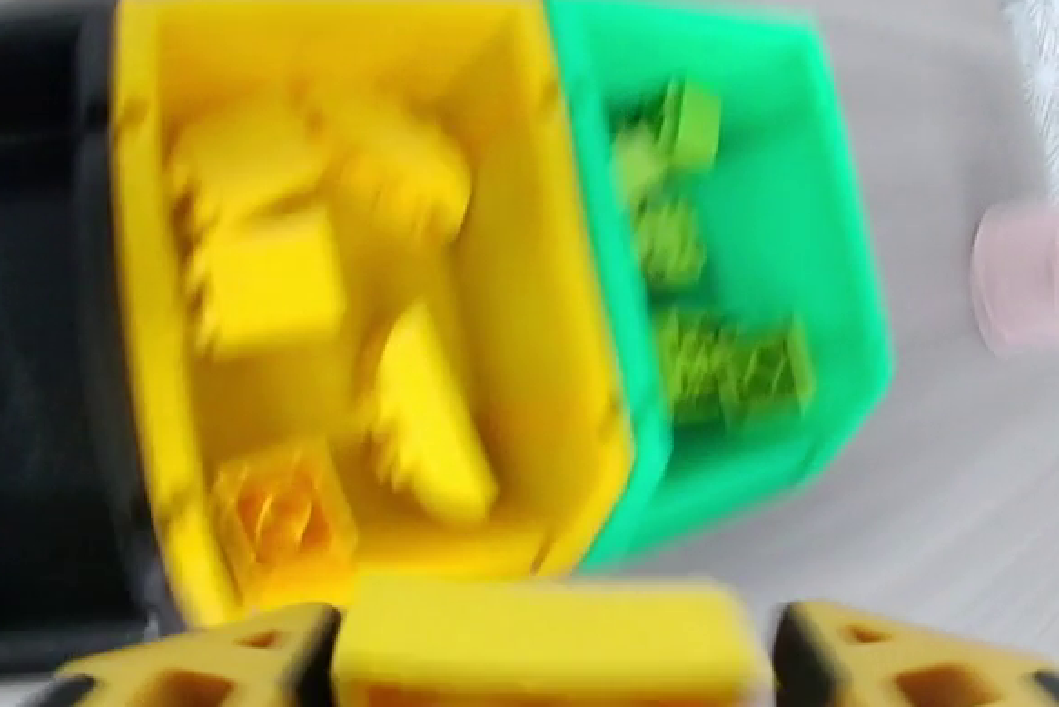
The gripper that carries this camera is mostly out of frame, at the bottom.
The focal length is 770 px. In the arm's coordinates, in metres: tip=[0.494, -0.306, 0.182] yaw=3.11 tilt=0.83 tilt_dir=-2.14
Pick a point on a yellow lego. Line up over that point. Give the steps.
Yellow lego: at (542, 704)
Where the gripper would land: (556, 662)
Error right in the image ≈ -0.009 m
Error up in the image ≈ 0.000 m
Image right, in the arm's axes = (cos(yaw), sin(yaw)) = (cos(3.11), sin(3.11)) = (-1.000, 0.032)
Image up, in the arm's axes = (-sin(yaw), cos(yaw)) = (-0.032, -1.000)
Move = error right · image right + error up · image up = -0.009 · (-1.000, 0.032) + 0.000 · (-0.032, -1.000) = (0.009, 0.000) m
New position = tip + move = (0.494, -0.306) + (0.009, 0.000) = (0.503, -0.306) m
Distance to move = √(0.009² + 0.000²) = 0.009 m
Lined up to begin with (within 0.02 m)? 0.009 < 0.02, so yes
